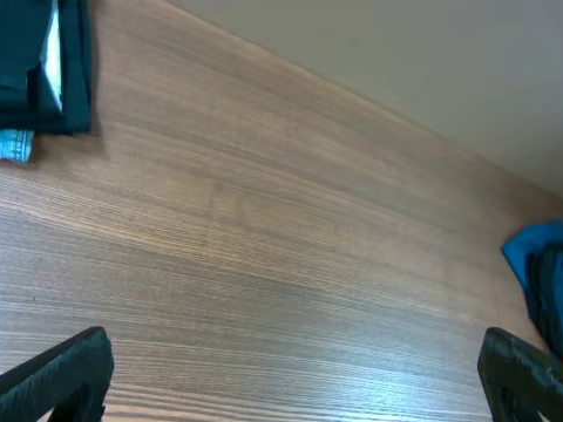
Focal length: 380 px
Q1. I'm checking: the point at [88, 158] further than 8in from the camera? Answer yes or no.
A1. Yes.

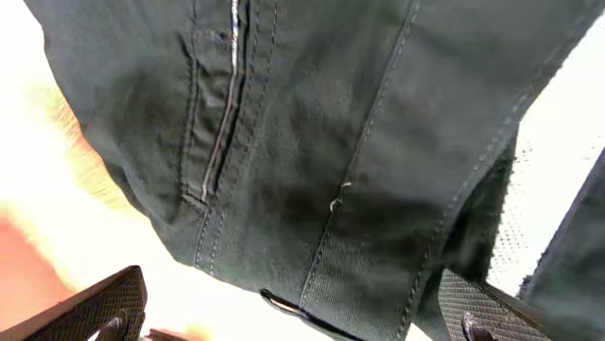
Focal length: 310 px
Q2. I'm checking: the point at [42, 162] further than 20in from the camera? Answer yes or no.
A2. No.

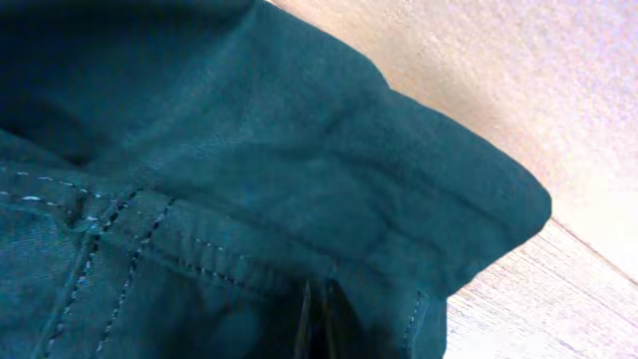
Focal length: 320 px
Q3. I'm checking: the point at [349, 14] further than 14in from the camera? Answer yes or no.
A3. No.

